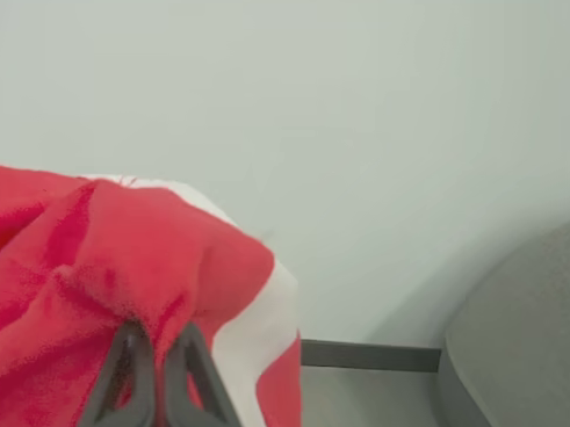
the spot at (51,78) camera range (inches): 17.3
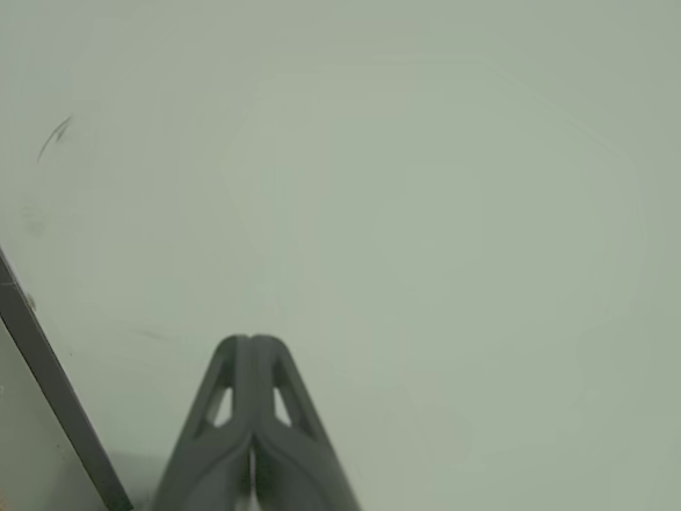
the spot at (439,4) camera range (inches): 18.8
